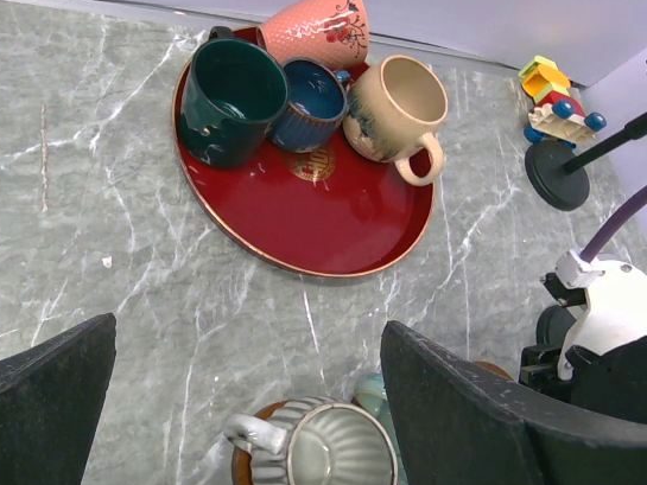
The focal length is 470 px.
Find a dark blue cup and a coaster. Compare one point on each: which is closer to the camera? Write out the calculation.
Dark blue cup: pixel (318, 104), depth ≈ 49.6 cm
Coaster: pixel (241, 460), depth ≈ 36.9 cm
Comparison: 36.9 < 49.6
Closer to the camera: coaster
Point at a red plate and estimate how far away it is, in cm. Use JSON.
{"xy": [327, 211], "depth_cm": 48.9}
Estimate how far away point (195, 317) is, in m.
0.405
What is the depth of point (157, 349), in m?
0.384
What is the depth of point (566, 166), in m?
0.645
